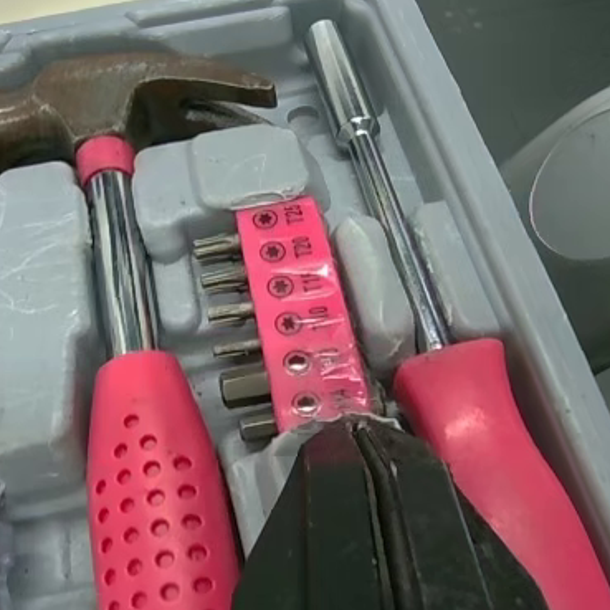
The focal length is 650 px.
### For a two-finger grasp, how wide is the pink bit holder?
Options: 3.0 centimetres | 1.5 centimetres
1.5 centimetres

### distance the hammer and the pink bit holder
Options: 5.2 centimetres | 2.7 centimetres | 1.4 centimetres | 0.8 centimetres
2.7 centimetres

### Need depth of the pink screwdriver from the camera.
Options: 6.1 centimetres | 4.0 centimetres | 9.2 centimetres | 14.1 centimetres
9.2 centimetres

